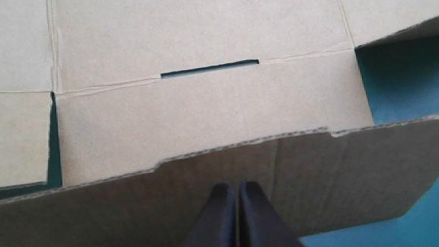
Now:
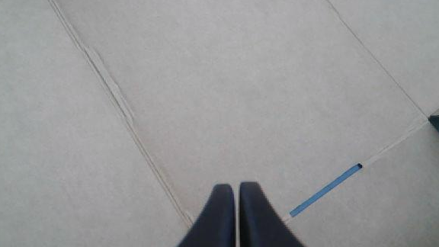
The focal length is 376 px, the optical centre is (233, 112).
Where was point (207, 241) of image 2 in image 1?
on the gripper
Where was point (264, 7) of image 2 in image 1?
out of view
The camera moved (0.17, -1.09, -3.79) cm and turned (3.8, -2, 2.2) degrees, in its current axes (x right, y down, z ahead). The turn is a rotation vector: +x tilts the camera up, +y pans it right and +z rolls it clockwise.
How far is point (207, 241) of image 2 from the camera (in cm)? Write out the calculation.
Same point in image 1: it moves with the camera, so can't triangulate
Depth by eye ~ 8.3 cm
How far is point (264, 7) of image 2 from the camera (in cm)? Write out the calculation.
Same point in image 1: out of view, so can't triangulate
Depth by eye ~ 28.7 cm
